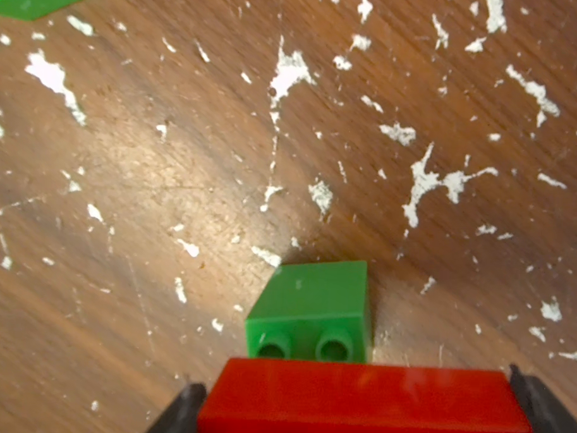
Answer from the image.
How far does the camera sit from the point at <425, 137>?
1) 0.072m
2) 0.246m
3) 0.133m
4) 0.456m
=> 3
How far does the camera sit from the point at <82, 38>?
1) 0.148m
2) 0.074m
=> 1
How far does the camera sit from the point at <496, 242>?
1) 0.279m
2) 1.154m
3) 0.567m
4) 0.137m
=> 4
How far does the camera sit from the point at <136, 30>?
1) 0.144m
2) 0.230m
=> 1
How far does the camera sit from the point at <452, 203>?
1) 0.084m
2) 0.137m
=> 2
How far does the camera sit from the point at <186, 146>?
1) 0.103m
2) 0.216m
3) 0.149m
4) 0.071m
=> 3
